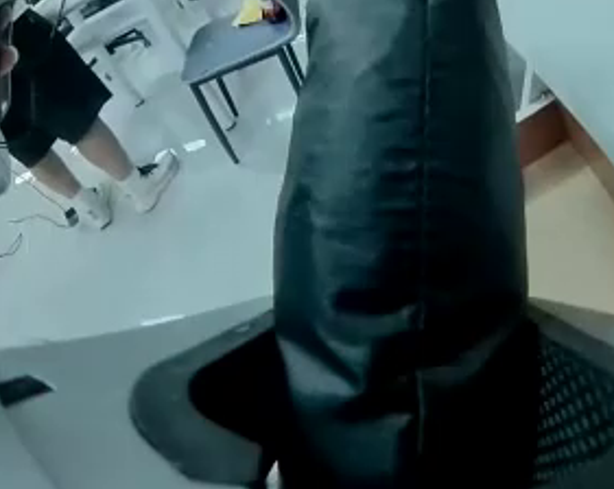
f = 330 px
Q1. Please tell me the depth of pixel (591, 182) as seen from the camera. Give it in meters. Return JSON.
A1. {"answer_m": 0.30}

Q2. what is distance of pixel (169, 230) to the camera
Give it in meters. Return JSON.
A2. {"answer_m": 1.36}

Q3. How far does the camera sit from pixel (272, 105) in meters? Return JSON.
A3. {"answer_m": 1.45}

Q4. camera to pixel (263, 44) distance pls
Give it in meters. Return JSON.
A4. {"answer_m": 0.90}

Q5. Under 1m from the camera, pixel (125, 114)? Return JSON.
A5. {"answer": false}

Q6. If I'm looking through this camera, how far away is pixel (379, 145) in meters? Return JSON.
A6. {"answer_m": 0.07}

